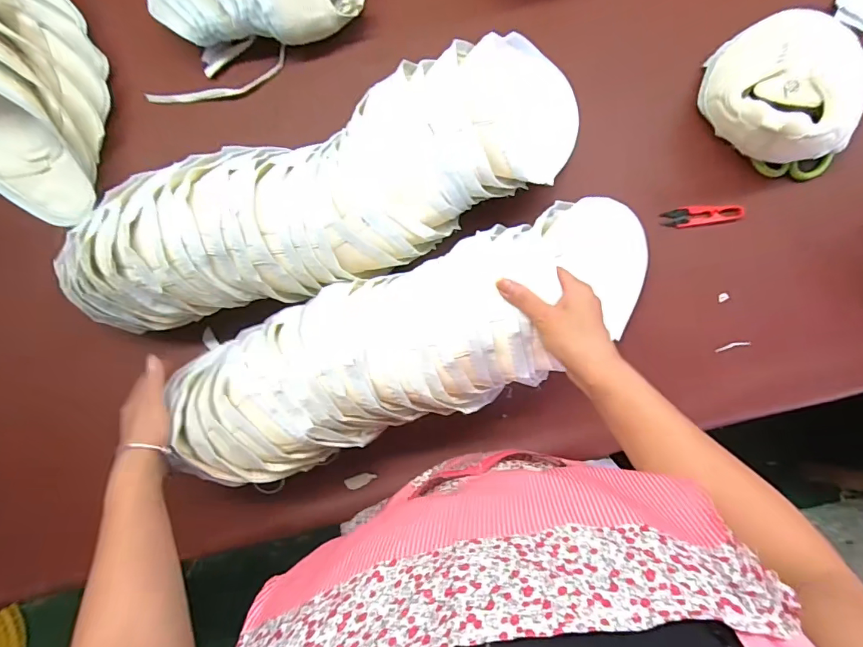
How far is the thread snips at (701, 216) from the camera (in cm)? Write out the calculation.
Endpoints: (661, 220), (744, 210)
Actual size ≈ 11.3 cm
Size in the image = √((744 − 661)² + (220 − 210)²) = 84 px
Focal length ≈ 460 px
Distance = focal length × actual size ÷ size in the image = 460 × 11.3 ÷ 84 = 61.9 cm
